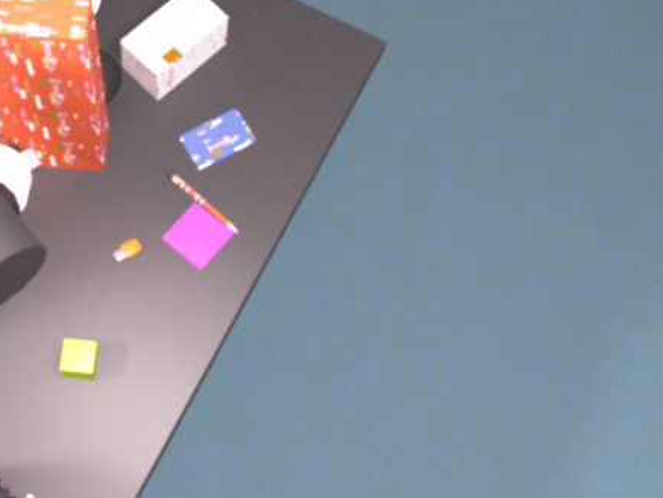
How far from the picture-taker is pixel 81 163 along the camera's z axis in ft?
4.621

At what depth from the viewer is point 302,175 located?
1462mm

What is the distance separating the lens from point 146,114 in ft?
4.804

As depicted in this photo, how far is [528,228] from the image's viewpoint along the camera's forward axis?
7.257ft

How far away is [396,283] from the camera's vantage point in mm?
2139

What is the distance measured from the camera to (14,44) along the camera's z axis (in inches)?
44.87

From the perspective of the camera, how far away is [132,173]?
143.3 cm

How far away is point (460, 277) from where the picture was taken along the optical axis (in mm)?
2160
